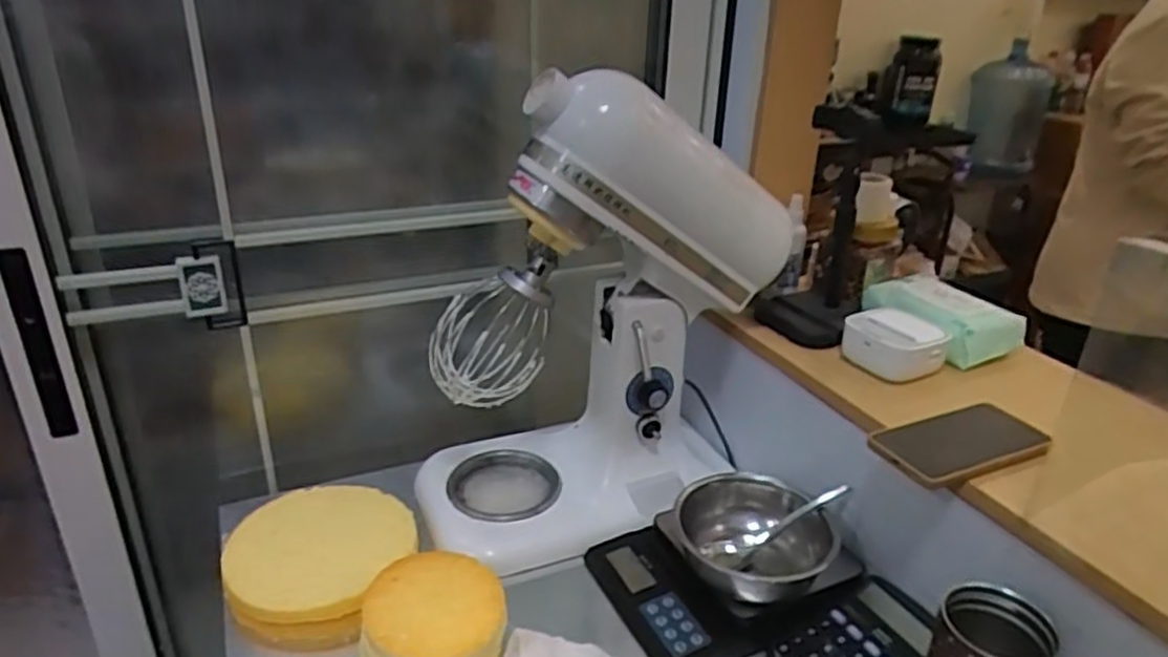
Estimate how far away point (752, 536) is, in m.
0.718
